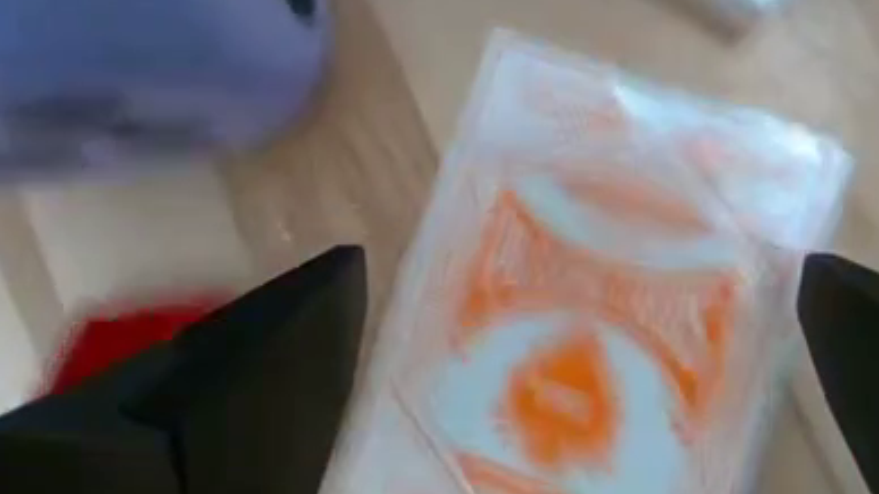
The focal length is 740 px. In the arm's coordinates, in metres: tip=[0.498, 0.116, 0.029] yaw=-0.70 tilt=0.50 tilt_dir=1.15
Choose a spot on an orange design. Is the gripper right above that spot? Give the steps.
Orange design: at (596, 309)
Where the gripper would land: (597, 271)
Error right in the picture ≈ -0.001 m
Error up in the picture ≈ -0.007 m
Picture right, in the arm's axes = (cos(yaw), sin(yaw)) = (cos(-0.70), sin(-0.70)) = (0.765, -0.644)
Picture up, in the arm's axes = (-sin(yaw), cos(yaw)) = (0.644, 0.765)
Move = error right · picture right + error up · picture up = -0.001 · (0.765, -0.644) + (-0.007) · (0.644, 0.765) = (-0.005, -0.005) m
Goal = tip + move = (0.498, 0.116) + (-0.005, -0.005) = (0.493, 0.111) m
Length of the move = √((-0.005)² + (-0.005)²) = 0.007 m
Lined up (within 0.02 m)? 0.007 < 0.02, so yes
